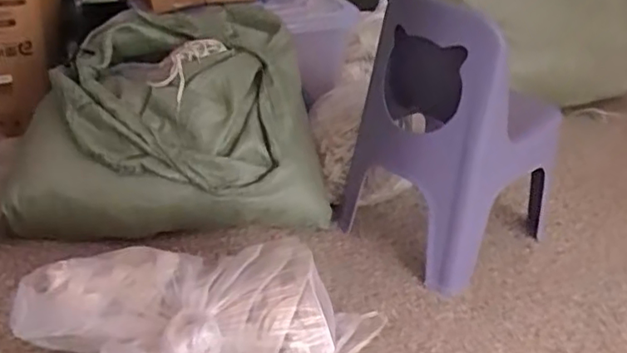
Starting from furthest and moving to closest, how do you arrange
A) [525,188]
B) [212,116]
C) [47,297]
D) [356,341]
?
1. [525,188]
2. [212,116]
3. [356,341]
4. [47,297]

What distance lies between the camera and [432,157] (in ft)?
3.950

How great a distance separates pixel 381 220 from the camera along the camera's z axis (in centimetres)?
148.4

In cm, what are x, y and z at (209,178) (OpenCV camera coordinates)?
(-20.7, 0.3, 124.8)

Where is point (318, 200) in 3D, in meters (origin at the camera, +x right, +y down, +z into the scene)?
(0.010, 0.053, 1.383)

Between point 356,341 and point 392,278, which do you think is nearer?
point 356,341

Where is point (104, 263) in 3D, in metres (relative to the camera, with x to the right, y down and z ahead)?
(-0.311, 0.130, 0.927)

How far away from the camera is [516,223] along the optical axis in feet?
4.892

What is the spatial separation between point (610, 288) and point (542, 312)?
0.185 metres

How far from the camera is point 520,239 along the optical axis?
4.732 feet

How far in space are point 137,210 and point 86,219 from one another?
0.123m

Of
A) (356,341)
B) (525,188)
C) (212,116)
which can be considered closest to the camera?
(356,341)

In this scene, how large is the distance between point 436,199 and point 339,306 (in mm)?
284

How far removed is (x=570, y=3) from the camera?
5.728ft

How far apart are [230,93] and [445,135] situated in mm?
439

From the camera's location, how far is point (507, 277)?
4.375 feet

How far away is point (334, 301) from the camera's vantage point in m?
1.251

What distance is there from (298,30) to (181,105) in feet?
1.300

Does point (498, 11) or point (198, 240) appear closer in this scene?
point (198, 240)

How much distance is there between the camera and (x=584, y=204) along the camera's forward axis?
60.65 inches

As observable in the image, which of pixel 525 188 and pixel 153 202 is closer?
pixel 153 202

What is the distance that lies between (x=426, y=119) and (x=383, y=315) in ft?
1.587

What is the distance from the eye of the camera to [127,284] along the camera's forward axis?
922mm
